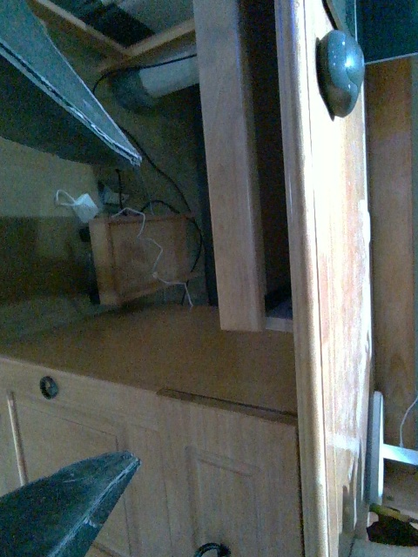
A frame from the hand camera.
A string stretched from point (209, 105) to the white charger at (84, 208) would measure 74.3 cm.
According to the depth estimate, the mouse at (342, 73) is 32.4 cm from the camera.
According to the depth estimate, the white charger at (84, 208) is 98.3 cm from the camera.
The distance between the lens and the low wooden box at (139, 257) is 105.8 cm.
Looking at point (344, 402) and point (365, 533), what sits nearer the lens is point (344, 402).
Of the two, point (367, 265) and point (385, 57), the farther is point (367, 265).
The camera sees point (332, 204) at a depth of 38.4 cm.
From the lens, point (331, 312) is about 37.8 cm away.
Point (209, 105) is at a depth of 32.7 cm.
